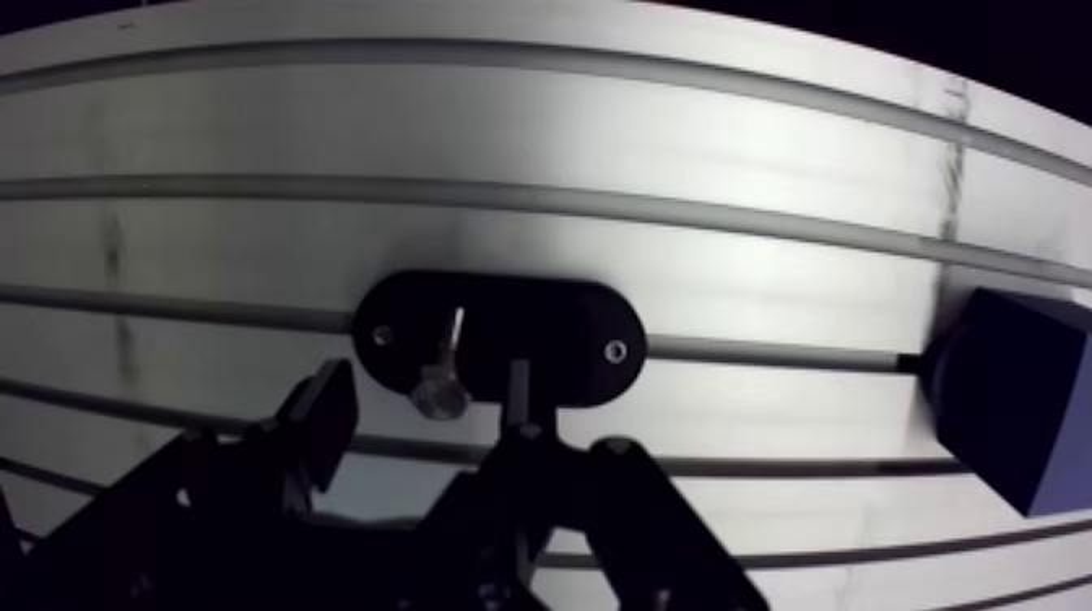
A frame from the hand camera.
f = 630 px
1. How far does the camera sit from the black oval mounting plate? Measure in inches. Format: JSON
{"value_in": 8.5}
